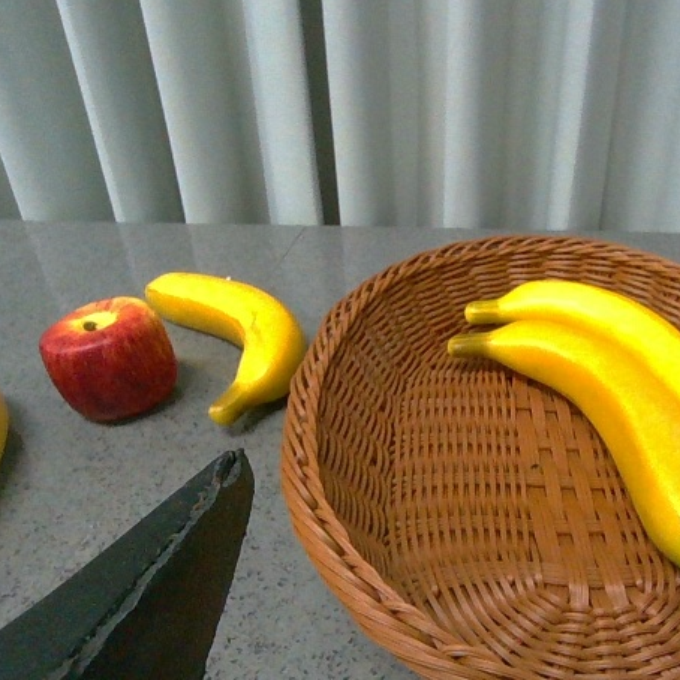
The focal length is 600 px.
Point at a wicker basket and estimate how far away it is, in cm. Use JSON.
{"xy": [460, 507], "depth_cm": 28.3}
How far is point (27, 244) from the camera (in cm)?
60.4
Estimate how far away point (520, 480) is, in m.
0.298
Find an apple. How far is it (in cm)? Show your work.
Pixel: (107, 354)
Endpoints: (89, 305), (131, 417)
Size in pixels = sqrt((131 - 89)^2 + (417 - 305)^2) = 120 px
True size ≈ 7.2 cm
Depth = focal length * true size / size in pixels = 600 * 7.2 / 120 = 36.0 cm
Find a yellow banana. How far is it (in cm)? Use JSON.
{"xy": [593, 309], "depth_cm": 37.8}
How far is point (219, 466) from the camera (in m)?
0.089
